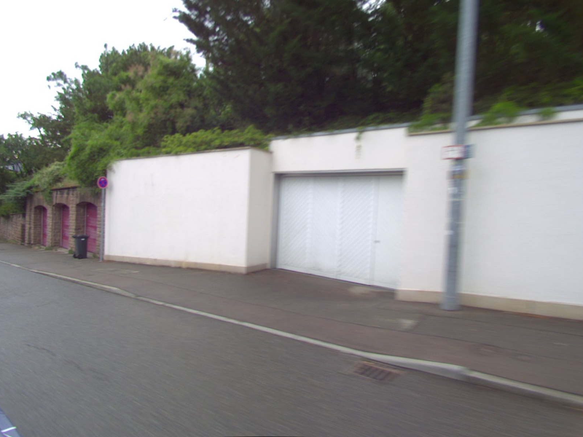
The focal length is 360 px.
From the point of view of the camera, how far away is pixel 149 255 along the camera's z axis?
11394 mm

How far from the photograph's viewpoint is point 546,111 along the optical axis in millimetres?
6013

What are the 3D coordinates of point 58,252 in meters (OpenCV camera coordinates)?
(-11.63, 1.64, 17.41)

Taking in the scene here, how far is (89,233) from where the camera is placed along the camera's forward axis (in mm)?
15553

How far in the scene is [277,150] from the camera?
9312 millimetres

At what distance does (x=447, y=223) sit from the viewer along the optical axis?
6.14 meters

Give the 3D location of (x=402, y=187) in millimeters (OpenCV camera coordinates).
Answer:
(2284, -627, 7704)

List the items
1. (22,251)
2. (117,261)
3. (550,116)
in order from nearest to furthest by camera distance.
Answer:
(550,116) < (117,261) < (22,251)

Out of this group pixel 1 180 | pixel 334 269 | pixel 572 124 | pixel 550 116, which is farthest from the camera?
pixel 1 180

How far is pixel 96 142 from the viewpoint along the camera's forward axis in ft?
44.8

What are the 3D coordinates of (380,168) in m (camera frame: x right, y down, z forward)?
(1.85, -1.01, 7.70)

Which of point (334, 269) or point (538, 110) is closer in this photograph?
point (538, 110)

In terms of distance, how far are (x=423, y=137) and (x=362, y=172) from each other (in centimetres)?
195

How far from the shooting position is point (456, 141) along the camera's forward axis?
19.9 ft

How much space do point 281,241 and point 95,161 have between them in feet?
28.0

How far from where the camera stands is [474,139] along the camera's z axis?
5.82 metres

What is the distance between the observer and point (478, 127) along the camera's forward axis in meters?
5.85

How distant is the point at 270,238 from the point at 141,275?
3.71 metres

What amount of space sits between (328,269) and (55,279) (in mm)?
7434

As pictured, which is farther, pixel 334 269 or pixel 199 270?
pixel 199 270

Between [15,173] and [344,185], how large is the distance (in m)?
29.6

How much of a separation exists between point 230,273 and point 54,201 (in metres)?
13.1
